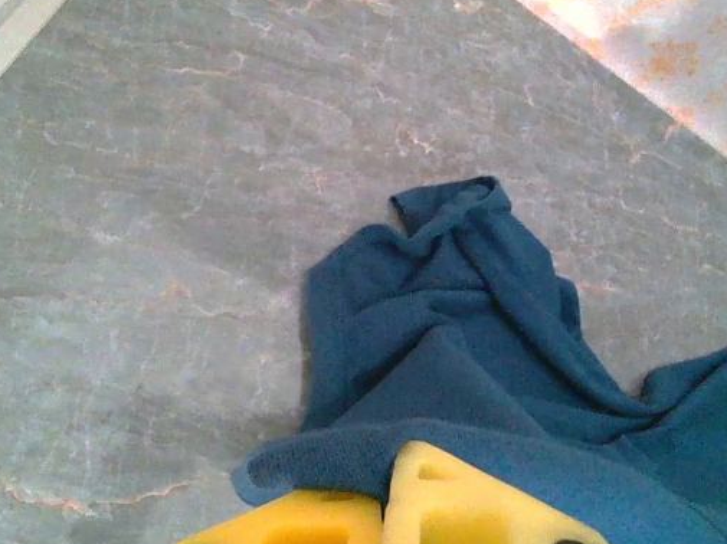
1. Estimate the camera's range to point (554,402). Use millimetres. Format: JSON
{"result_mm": 468}
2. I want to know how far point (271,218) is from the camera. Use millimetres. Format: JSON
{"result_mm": 436}
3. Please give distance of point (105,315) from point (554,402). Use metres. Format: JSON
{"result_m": 0.352}
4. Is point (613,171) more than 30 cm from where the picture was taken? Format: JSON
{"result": true}
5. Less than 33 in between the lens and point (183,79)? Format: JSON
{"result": true}
